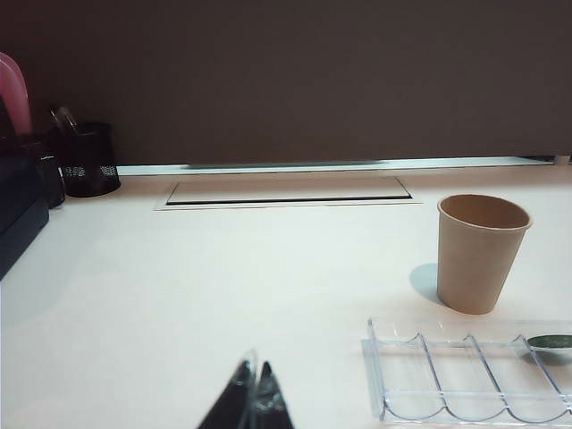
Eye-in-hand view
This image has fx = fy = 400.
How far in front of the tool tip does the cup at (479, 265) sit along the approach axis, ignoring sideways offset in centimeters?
approx. 22.1 cm

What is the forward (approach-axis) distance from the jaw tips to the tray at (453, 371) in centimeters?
approx. 15.1 cm

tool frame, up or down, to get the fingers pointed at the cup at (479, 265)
down

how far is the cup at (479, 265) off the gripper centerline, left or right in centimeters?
right 16.6 cm

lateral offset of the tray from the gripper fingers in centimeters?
right 12.9 cm

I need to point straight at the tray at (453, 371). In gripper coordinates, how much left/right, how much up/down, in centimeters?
right 12.9 cm / down 17.5 cm

